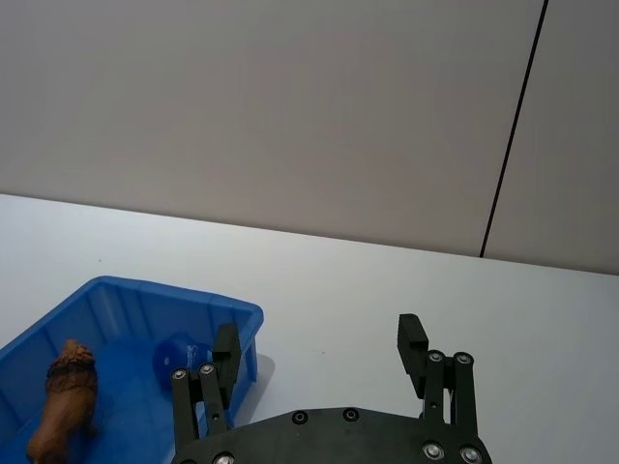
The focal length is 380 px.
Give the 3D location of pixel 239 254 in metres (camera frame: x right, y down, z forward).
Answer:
(-0.094, 0.031, 0.528)

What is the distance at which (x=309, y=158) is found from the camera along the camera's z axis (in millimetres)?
521

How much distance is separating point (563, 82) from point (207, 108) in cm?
42.7

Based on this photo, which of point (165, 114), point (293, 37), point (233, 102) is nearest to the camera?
point (293, 37)

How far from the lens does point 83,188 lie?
64.8 cm

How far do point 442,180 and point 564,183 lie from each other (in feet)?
0.457

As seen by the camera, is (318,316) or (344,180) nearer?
(318,316)

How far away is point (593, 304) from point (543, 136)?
0.203m

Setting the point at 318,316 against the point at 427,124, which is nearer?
the point at 318,316

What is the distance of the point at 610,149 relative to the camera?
421 mm

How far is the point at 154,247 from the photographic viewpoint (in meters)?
0.544

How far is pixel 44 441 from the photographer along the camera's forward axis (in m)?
0.245

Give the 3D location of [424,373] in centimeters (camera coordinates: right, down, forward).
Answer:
(4.5, 5.5, 14.7)

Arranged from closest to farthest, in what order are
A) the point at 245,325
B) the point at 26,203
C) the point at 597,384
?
the point at 245,325, the point at 597,384, the point at 26,203

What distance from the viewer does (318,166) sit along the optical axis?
52.4 centimetres

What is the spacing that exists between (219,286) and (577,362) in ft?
1.285

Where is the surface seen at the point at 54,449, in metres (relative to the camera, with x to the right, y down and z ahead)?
(-0.165, 0.142, 0.247)

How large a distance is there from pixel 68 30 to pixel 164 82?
0.148 m

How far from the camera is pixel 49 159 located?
63.4cm

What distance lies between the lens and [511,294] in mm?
453

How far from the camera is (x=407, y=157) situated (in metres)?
0.487

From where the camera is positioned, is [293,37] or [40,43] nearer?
[293,37]

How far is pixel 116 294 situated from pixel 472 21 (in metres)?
0.456
